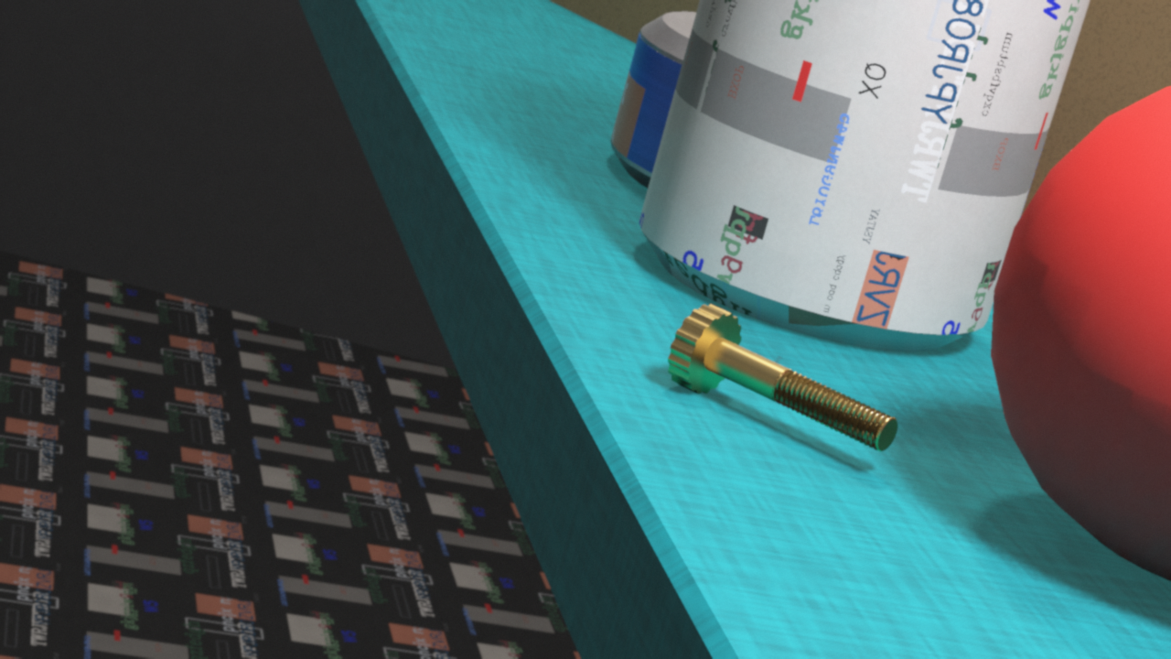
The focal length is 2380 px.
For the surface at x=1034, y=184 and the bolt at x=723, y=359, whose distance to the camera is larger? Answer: the surface at x=1034, y=184
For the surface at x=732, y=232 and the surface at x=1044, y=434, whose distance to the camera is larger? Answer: the surface at x=732, y=232
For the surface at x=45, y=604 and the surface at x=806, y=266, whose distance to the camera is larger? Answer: the surface at x=45, y=604
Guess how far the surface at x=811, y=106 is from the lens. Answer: approx. 43.3 centimeters
